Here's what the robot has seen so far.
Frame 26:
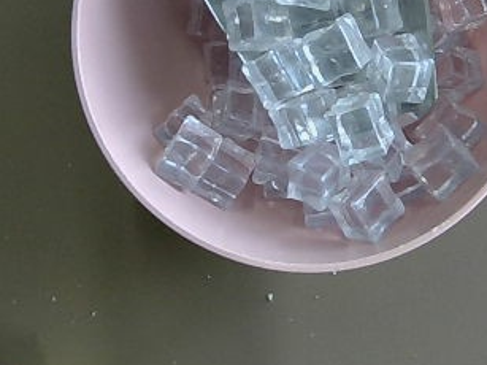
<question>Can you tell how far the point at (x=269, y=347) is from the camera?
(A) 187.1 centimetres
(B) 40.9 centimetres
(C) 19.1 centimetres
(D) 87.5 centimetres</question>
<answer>B</answer>
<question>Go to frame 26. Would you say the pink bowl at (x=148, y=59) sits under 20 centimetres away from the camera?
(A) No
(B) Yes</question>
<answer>A</answer>
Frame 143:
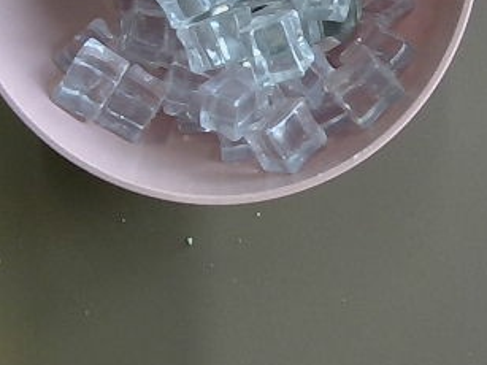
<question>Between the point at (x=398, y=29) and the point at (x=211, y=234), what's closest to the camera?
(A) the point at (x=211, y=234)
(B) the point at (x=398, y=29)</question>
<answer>B</answer>
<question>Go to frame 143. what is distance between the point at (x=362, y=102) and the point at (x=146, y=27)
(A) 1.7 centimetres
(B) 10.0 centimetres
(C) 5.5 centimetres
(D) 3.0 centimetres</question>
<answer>B</answer>
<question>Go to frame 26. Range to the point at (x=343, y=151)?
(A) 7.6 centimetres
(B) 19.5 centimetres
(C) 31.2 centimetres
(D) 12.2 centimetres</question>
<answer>C</answer>
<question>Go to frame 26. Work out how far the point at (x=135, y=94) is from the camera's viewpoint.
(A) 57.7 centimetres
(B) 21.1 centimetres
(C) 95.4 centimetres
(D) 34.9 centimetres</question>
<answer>D</answer>
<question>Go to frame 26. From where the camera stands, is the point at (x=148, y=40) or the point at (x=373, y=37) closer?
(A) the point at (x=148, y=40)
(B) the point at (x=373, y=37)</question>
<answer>B</answer>
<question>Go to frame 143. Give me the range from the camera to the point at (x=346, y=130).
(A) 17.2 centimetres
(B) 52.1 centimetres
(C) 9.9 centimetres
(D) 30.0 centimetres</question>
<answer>D</answer>
